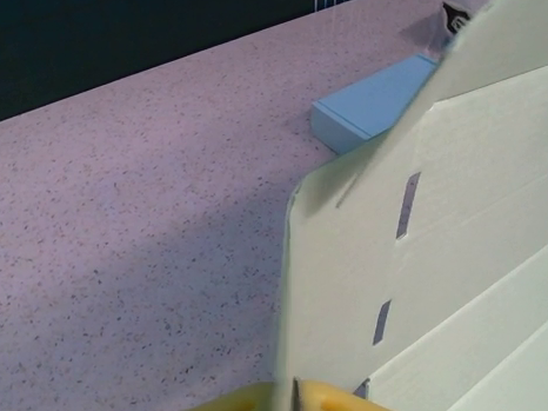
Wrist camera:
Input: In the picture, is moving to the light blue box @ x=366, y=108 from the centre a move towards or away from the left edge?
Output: away from
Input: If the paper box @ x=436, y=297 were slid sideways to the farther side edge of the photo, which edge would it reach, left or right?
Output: left
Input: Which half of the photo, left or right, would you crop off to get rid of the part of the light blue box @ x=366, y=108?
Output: right
